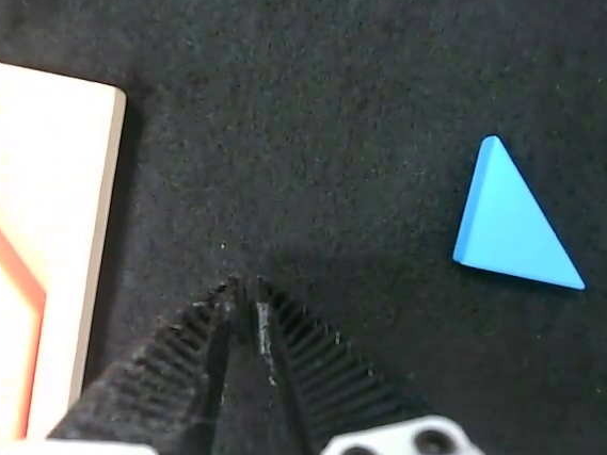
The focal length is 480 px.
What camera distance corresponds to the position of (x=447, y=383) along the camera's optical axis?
0.140 metres

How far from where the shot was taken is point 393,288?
137mm

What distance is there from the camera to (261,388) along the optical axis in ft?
0.452

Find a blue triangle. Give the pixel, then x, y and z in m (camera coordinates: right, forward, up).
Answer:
(509, 228), at (0.053, 0.129, 0.000)

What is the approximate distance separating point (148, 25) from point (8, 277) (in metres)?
0.076

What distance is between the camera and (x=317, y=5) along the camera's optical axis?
130 millimetres

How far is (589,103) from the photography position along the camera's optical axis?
0.447 ft

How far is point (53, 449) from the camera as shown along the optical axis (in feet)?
0.241

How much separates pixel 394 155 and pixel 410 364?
0.059 m

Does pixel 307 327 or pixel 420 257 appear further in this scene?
pixel 420 257

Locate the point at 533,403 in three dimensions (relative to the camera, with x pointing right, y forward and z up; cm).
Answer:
(6.6, 14.2, -5.0)

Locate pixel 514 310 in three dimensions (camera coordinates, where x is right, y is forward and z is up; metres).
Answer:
(0.059, 0.139, -0.023)

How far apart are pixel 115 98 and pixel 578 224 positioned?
0.130 meters

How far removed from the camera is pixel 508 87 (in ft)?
0.442

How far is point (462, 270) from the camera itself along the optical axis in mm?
138

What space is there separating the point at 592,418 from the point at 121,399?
13.1cm
